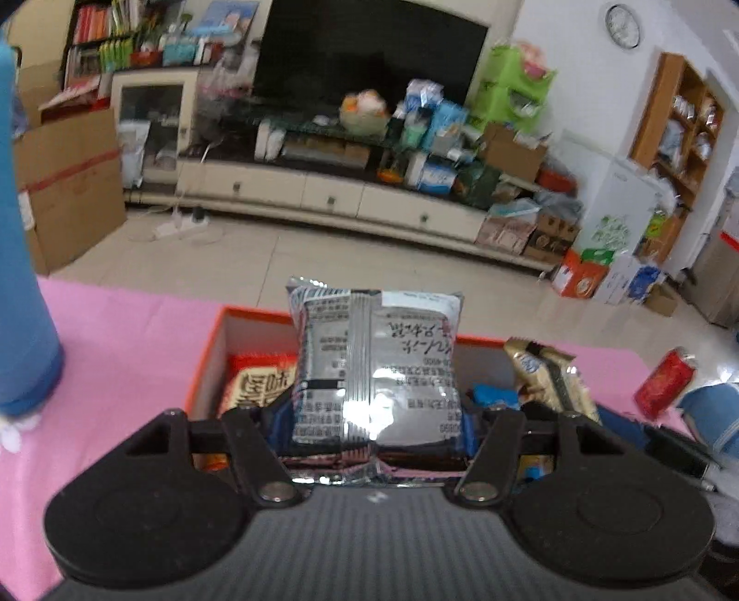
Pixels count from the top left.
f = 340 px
**Question:** Tell which is farther away: the orange packet at pixel 261,382 or the red can at pixel 665,384.
(A) the red can (B) the orange packet
**Answer:** (A) the red can

**Question:** Tell which is farther away: the open orange box at pixel 210,352 or the pink tablecloth at pixel 120,333.
(A) the pink tablecloth (B) the open orange box
**Answer:** (A) the pink tablecloth

**Question:** Tell which is farther away: pixel 195,344 or pixel 562,315.
(A) pixel 195,344 (B) pixel 562,315
**Answer:** (B) pixel 562,315

**Question:** Tell which is farther away: pixel 95,309 or pixel 169,199.
(A) pixel 169,199 (B) pixel 95,309
**Answer:** (A) pixel 169,199

